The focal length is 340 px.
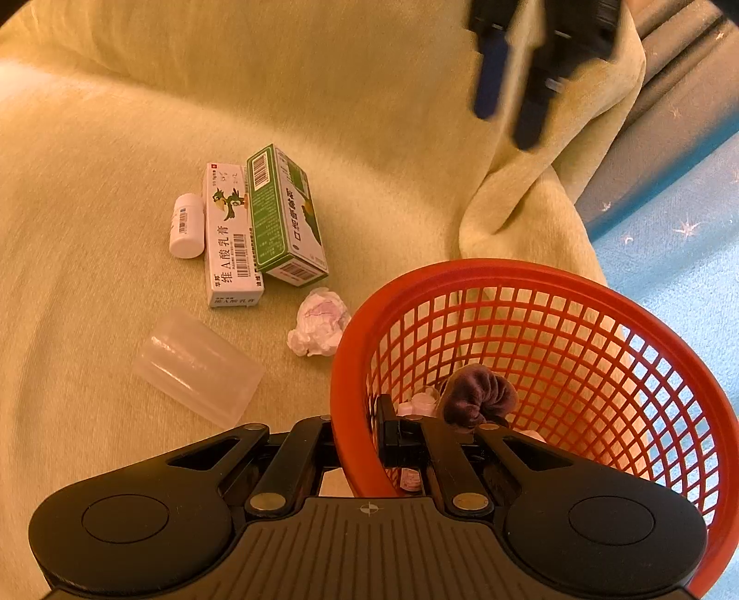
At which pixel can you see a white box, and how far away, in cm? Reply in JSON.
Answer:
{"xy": [229, 240], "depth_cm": 20.7}

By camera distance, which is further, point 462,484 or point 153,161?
point 153,161

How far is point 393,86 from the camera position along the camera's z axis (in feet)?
0.873

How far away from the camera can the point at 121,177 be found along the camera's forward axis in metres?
0.192

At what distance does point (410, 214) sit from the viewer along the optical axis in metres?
0.370

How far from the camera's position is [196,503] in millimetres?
52

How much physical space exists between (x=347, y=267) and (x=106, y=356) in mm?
201

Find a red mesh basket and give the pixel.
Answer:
(508, 270)

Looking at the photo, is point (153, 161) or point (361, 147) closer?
point (153, 161)

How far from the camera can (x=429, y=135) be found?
1.007ft

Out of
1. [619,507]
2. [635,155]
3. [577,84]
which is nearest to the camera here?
[619,507]

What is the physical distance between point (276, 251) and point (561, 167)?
0.288 metres

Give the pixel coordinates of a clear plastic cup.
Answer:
[199, 367]

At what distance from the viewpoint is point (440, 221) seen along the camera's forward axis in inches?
15.00

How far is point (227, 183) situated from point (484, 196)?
0.258 metres

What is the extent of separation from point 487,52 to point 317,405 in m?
0.230

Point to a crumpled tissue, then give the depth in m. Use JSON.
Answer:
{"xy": [319, 321], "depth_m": 0.215}

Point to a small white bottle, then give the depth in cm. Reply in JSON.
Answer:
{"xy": [187, 226], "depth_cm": 19.6}

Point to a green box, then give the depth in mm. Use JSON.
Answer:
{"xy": [284, 217], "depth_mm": 206}

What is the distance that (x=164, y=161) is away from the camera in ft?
0.719

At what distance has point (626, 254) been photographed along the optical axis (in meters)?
0.337

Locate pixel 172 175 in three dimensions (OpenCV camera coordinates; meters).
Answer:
(-0.162, -0.110, 0.220)

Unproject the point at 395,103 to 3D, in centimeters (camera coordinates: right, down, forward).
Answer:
(1.7, -20.0, 28.1)
